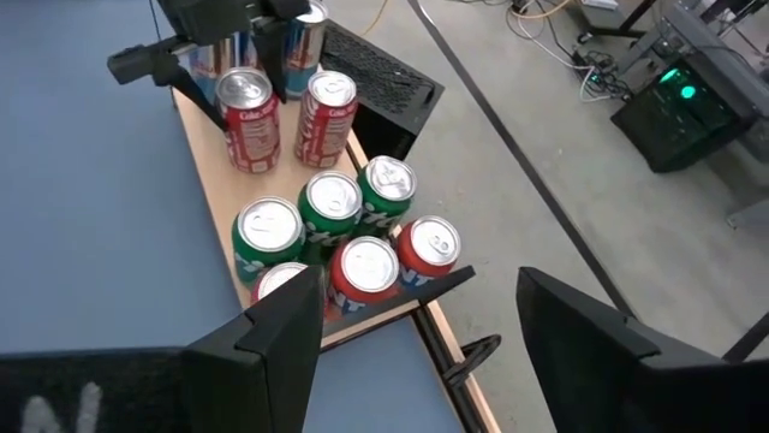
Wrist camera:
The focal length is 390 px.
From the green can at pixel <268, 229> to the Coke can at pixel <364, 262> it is 91 millimeters.
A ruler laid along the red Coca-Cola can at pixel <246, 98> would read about 123 millimeters.
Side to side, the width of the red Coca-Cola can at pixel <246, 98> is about 51 millimeters.
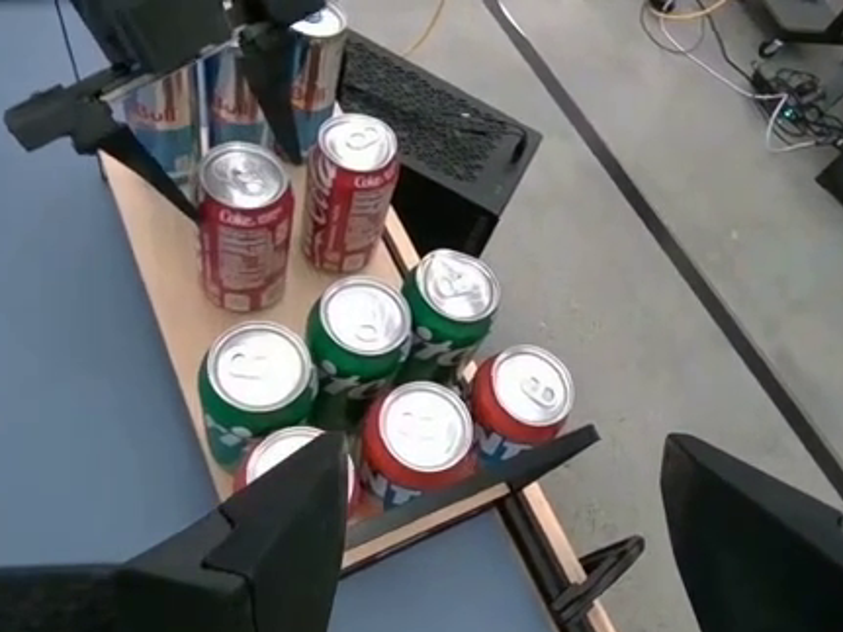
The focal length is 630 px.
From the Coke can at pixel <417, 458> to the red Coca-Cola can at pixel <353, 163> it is 218 millimeters.
